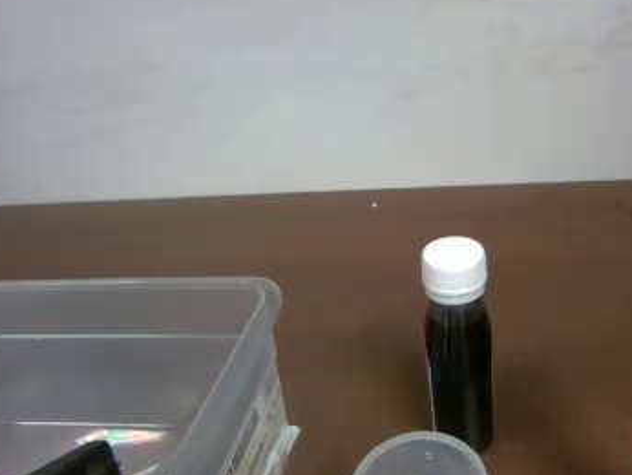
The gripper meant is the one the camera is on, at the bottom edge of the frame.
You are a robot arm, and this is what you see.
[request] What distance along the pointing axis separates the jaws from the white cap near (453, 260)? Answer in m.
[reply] About 0.173 m.
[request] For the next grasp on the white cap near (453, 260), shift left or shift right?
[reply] Right.
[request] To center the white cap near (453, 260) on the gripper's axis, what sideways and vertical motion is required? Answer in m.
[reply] Right 0.021 m, then down 0.043 m.
